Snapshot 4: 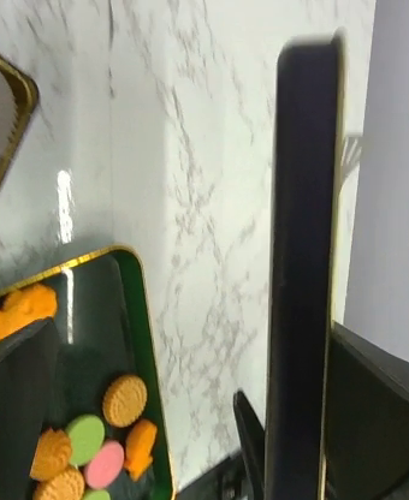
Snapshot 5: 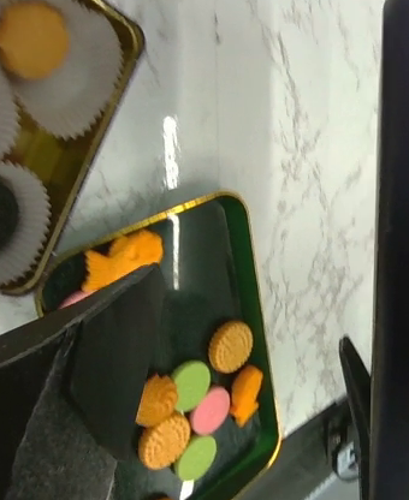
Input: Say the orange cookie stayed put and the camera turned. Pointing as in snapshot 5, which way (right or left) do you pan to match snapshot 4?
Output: Right.
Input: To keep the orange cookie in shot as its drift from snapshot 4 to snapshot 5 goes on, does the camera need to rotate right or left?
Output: Right.
